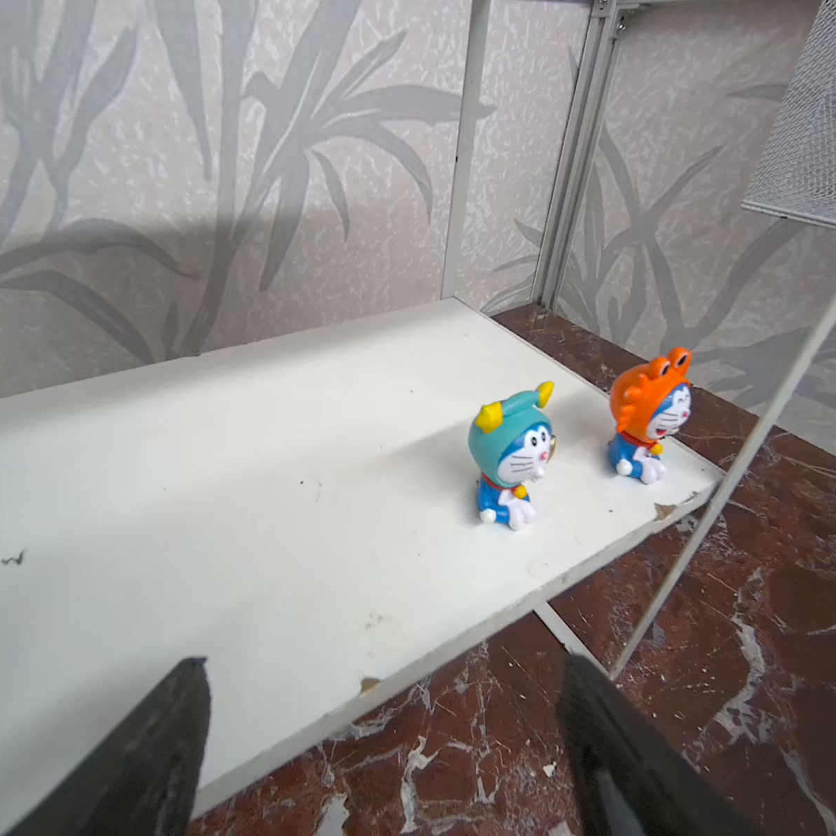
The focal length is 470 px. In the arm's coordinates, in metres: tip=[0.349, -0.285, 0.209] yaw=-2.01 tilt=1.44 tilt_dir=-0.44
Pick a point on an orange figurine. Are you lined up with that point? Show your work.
Orange figurine: at (648, 423)
Where the gripper would land, going straight down: (377, 770)
Gap right in the picture ≈ 0.103 m
Gap up in the picture ≈ 0.095 m
Picture right, in the arm's axes = (cos(yaw), sin(yaw)) = (cos(-2.01), sin(-2.01)) = (-0.425, -0.905)
Picture up, in the arm's axes = (-sin(yaw), cos(yaw)) = (0.905, -0.425)
Move = gap right × picture right + gap up × picture up = 0.103 × (-0.425, -0.905) + 0.095 × (0.905, -0.425) = (0.042, -0.134) m
New position = tip + move = (0.349, -0.285) + (0.042, -0.134) = (0.391, -0.419) m
Distance to move = √(0.042² + (-0.134)²) = 0.140 m
Lined up (within 0.02 m)? 0.140 ≥ 0.02, so no
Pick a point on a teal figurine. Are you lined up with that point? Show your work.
Teal figurine: at (511, 464)
Where the gripper would land, going straight down: (377, 770)
Gap right in the picture ≈ 0.044 m
Gap up in the picture ≈ 0.070 m
Picture right, in the arm's axes = (cos(yaw), sin(yaw)) = (cos(-2.01), sin(-2.01)) = (-0.425, -0.905)
Picture up, in the arm's axes = (-sin(yaw), cos(yaw)) = (0.905, -0.425)
Move = gap right × picture right + gap up × picture up = 0.044 × (-0.425, -0.905) + 0.070 × (0.905, -0.425) = (0.045, -0.070) m
New position = tip + move = (0.349, -0.285) + (0.045, -0.070) = (0.394, -0.355) m
Distance to move = √(0.045² + (-0.070)²) = 0.083 m
Lined up (within 0.02 m)? 0.083 ≥ 0.02, so no
